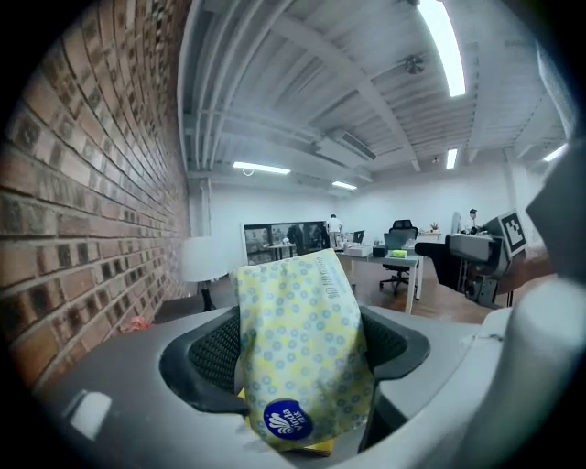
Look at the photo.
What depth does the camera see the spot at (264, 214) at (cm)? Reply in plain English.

Somewhere near 406 cm.

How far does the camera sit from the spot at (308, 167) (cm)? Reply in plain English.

That's 360 cm.

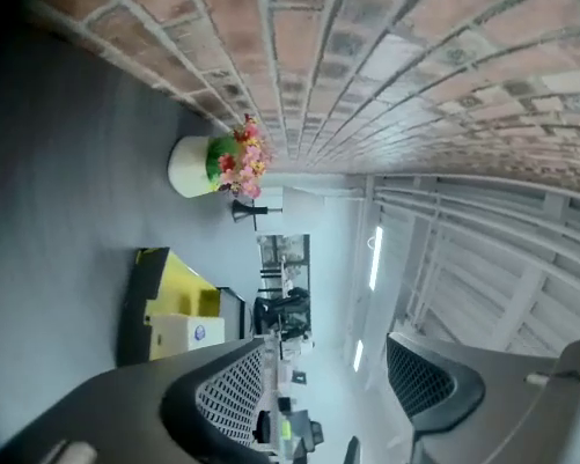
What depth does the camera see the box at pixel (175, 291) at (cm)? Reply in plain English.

Somewhere near 31 cm.

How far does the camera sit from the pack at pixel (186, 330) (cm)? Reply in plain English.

That's 21 cm.

